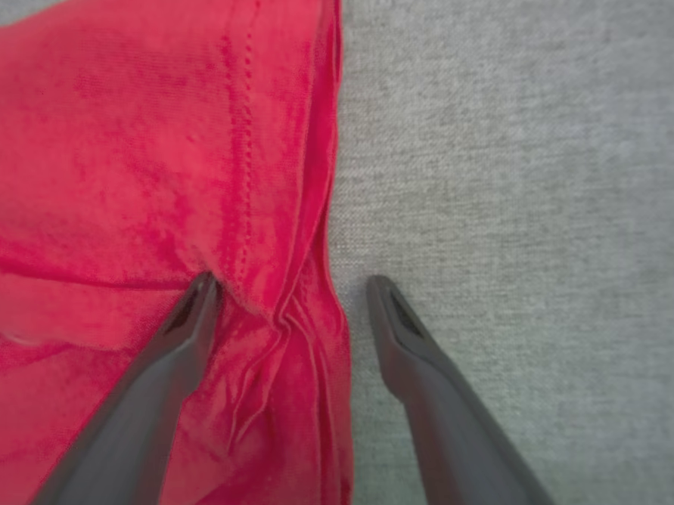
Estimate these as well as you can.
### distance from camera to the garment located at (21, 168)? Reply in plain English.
It's about 9.1 cm away.

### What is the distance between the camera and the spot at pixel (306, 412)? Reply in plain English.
That's 9.9 cm.

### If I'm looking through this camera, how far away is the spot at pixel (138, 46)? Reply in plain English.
It's roughly 8.6 cm from the lens.

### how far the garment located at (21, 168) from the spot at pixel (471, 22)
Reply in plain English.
They're about 12.3 cm apart.

